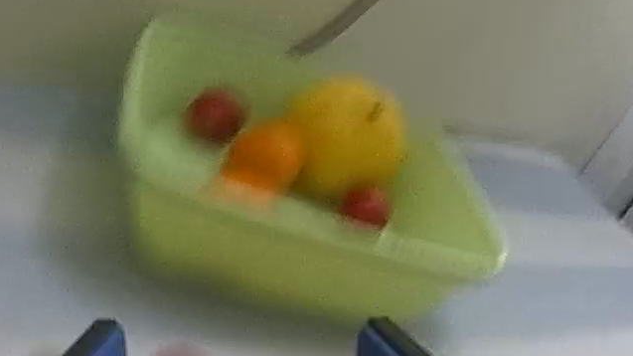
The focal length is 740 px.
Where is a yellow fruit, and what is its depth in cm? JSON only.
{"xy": [348, 120], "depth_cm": 37.0}
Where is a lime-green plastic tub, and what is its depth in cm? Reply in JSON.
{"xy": [287, 251], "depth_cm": 27.6}
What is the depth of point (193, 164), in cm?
38.0
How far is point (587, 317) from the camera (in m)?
0.413
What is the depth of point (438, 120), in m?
0.550
